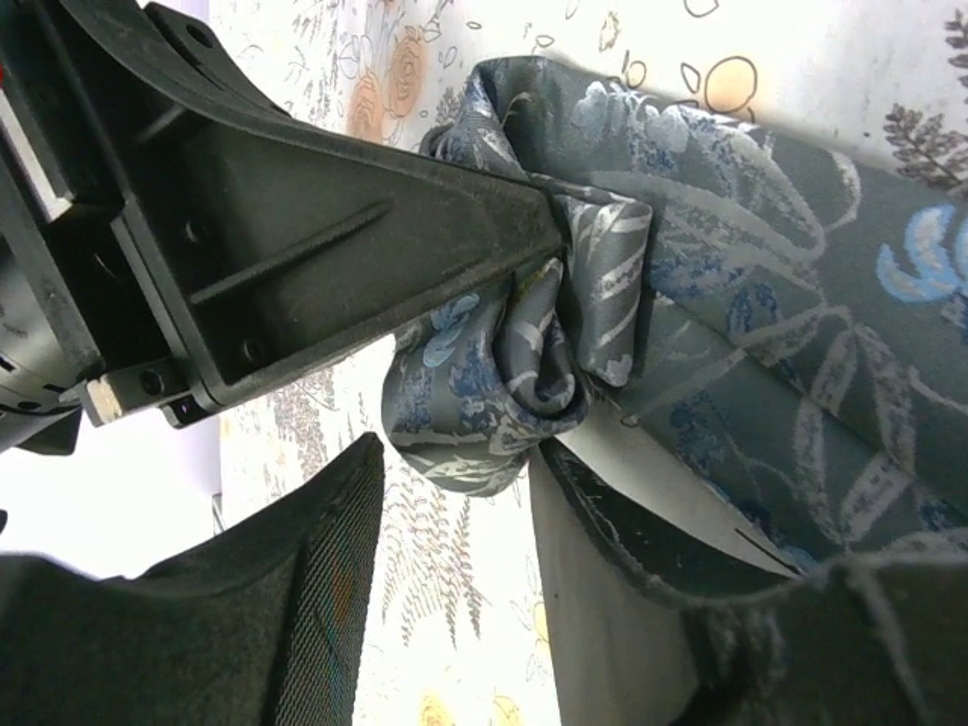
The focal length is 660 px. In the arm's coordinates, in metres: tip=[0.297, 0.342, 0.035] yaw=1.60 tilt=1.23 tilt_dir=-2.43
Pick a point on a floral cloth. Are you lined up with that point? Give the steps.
Floral cloth: pixel (947, 94)
Where the gripper would land if lowered vertically: (458, 451)
Error right in the image ≈ 0.085 m
Error up in the image ≈ 0.058 m
Image right, in the arm's axes = (cos(yaw), sin(yaw)) = (cos(1.60), sin(1.60)) = (-0.029, 1.000)
Image up, in the arm's axes = (-sin(yaw), cos(yaw)) = (-1.000, -0.029)
Move = error right * image right + error up * image up = 0.085 * (-0.029, 1.000) + 0.058 * (-1.000, -0.029) = (-0.060, 0.083) m
Goal = tip + move = (0.297, 0.342) + (-0.060, 0.083) = (0.237, 0.425) m
Length of the move = sqrt((-0.060)^2 + 0.083^2) = 0.102 m
Lined up (within 0.02 m)? 0.102 >= 0.02, so no
